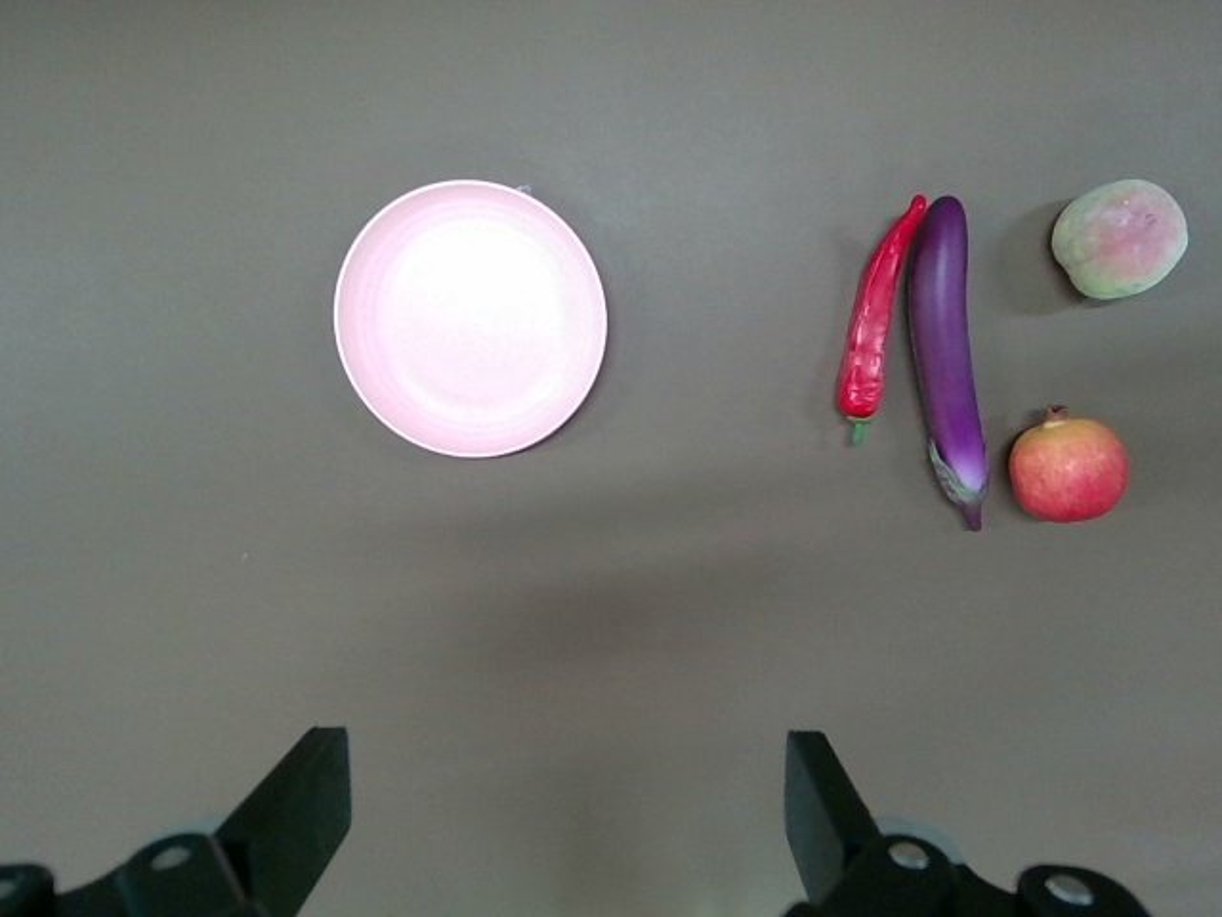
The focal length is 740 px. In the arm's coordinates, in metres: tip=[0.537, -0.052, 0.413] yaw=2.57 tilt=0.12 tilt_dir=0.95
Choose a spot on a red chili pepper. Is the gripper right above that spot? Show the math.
Red chili pepper: pixel (860, 390)
Where the gripper would land: (606, 437)
Offset right in the image ≈ 0.187 m
Offset up in the image ≈ 0.035 m
Image right, in the arm's axes = (cos(yaw), sin(yaw)) = (cos(2.57), sin(2.57)) = (-0.841, 0.541)
Image up, in the arm's axes = (-sin(yaw), cos(yaw)) = (-0.541, -0.841)
Move = offset right × image right + offset up × image up = 0.187 × (-0.841, 0.541) + 0.035 × (-0.541, -0.841) = (-0.176, 0.072) m
Goal = tip + move = (0.537, -0.052) + (-0.176, 0.072) = (0.361, 0.020) m
Distance to move = √((-0.176)² + 0.072²) = 0.190 m
Lined up (within 0.02 m)? 0.190 ≥ 0.02, so no
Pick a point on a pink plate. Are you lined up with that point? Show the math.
Pink plate: pixel (468, 291)
Where the gripper would land: (606, 437)
Offset right in the image ≈ -0.099 m
Offset up in the image ≈ 0.112 m
Image right, in the arm's axes = (cos(yaw), sin(yaw)) = (cos(2.57), sin(2.57)) = (-0.841, 0.541)
Image up, in the arm's axes = (-sin(yaw), cos(yaw)) = (-0.541, -0.841)
Move = offset right × image right + offset up × image up = -0.099 × (-0.841, 0.541) + 0.112 × (-0.541, -0.841) = (0.023, -0.148) m
Goal = tip + move = (0.537, -0.052) + (0.023, -0.148) = (0.560, -0.200) m
Distance to move = √(0.023² + (-0.148)²) = 0.150 m
Lined up (within 0.02 m)? 0.150 ≥ 0.02, so no
